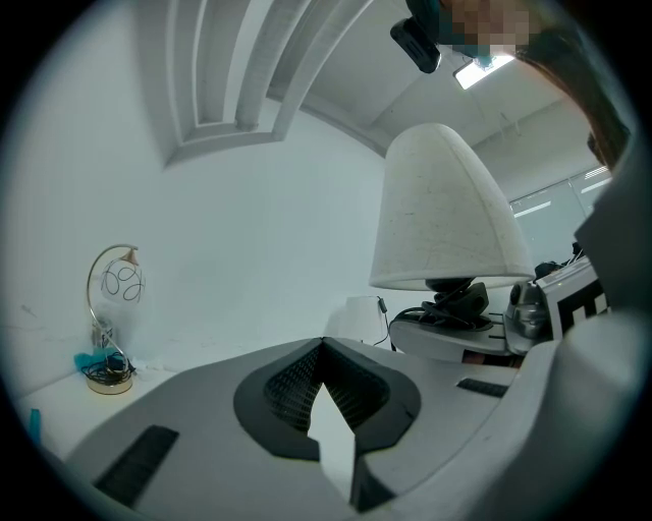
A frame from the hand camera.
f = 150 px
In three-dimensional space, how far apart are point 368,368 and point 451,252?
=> 7.6 centimeters
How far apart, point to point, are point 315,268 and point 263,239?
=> 26.5 centimeters
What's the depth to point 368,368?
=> 6.1 centimeters
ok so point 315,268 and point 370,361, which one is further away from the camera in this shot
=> point 315,268
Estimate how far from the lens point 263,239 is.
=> 62.2 centimeters
